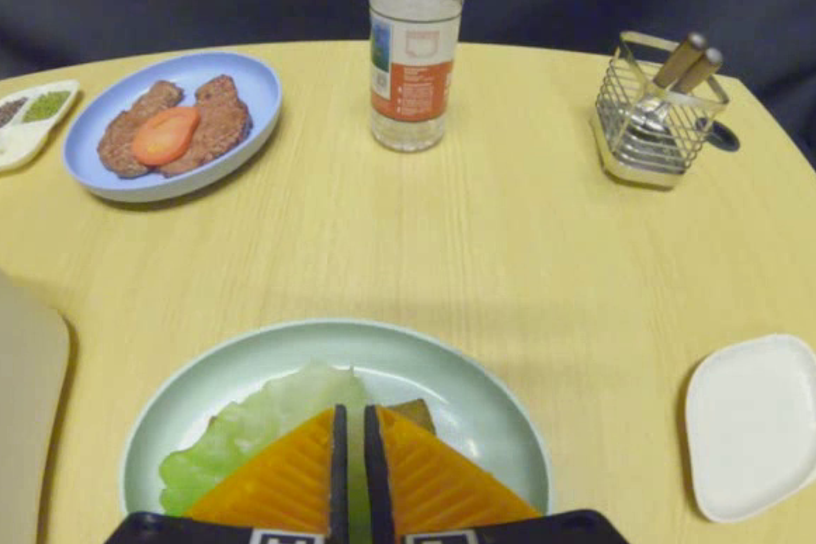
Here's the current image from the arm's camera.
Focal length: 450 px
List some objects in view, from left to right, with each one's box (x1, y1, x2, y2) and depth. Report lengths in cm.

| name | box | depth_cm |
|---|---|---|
| blue plate | [63, 51, 282, 202] | 40.7 |
| brown meat patty | [97, 80, 184, 179] | 35.0 |
| light green plate | [121, 319, 551, 513] | 20.4 |
| tomato slice | [131, 105, 199, 167] | 34.6 |
| brown meat patty | [159, 75, 251, 177] | 37.0 |
| metal wire basket | [591, 32, 729, 188] | 29.6 |

